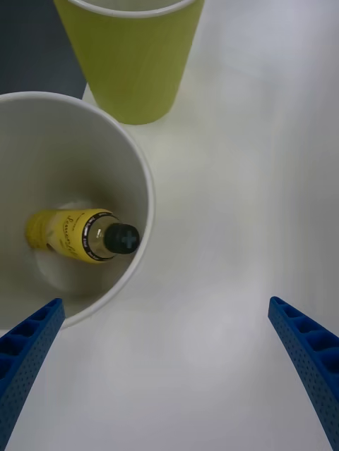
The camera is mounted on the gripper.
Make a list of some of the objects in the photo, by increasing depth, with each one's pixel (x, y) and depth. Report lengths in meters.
1. yellow bottle: [94, 236]; 0.296 m
2. white cup: [56, 150]; 0.319 m
3. yellow-green cup: [132, 55]; 0.332 m

